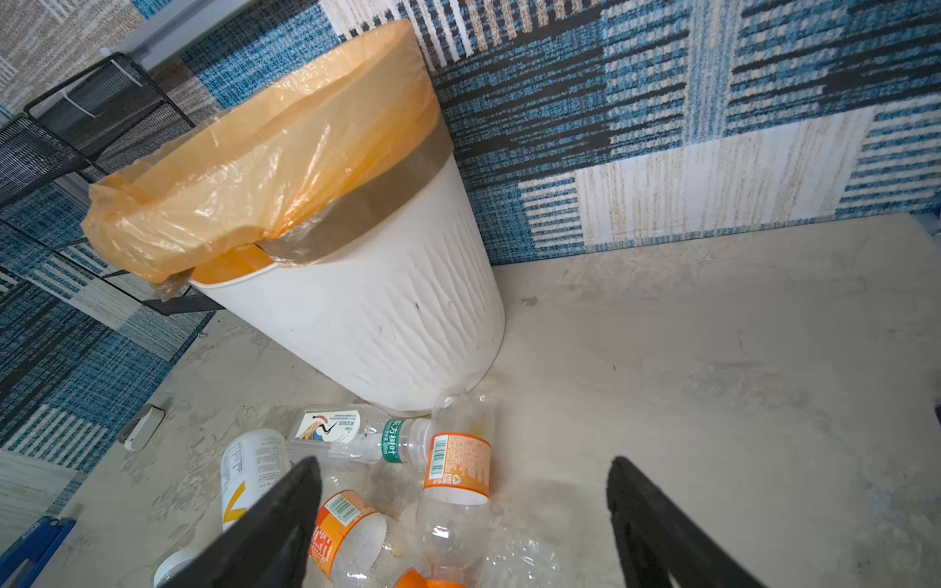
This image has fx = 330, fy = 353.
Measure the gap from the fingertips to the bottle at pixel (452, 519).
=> The bottle at pixel (452, 519) is 0.212 m away.
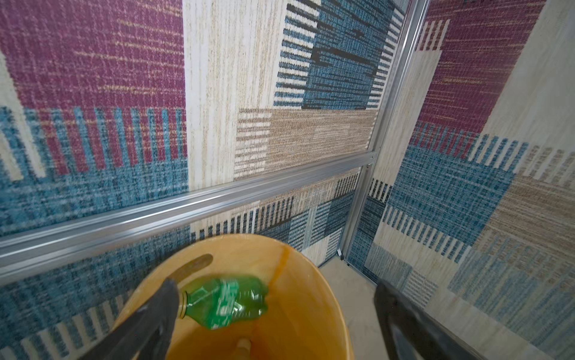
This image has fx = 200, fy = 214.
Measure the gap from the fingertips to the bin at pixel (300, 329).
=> The bin at pixel (300, 329) is 0.304 m away.
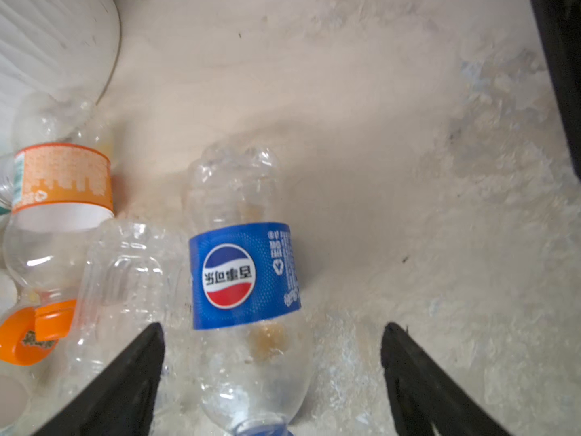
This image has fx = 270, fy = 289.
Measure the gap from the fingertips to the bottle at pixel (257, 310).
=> The bottle at pixel (257, 310) is 0.029 m away.
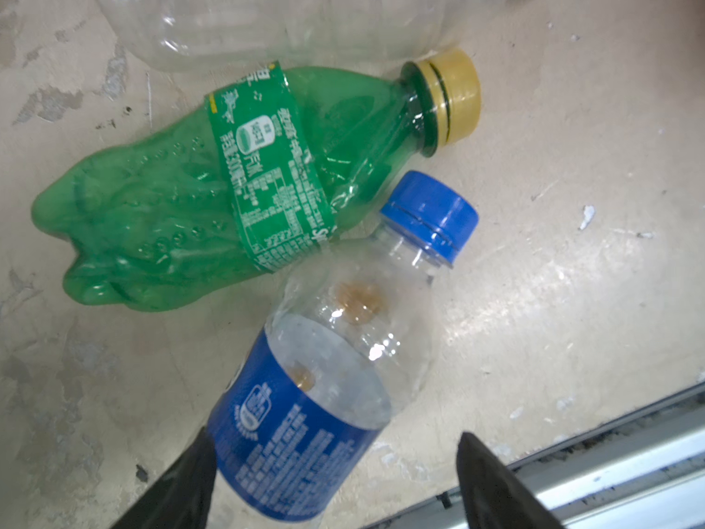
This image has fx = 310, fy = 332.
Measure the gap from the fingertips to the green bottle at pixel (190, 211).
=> The green bottle at pixel (190, 211) is 0.088 m away.
